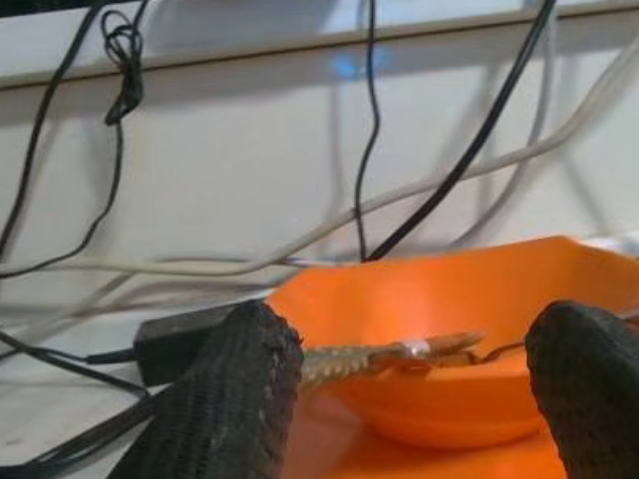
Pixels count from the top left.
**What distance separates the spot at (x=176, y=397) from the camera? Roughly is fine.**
3 inches

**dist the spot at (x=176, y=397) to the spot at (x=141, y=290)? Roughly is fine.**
16 inches

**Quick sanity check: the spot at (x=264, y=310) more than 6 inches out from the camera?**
no

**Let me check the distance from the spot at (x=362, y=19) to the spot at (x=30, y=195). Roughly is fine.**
10 inches

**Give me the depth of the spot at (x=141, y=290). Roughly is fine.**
18 inches

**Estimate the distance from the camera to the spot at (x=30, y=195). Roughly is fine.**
18 inches

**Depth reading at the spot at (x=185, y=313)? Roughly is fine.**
17 inches

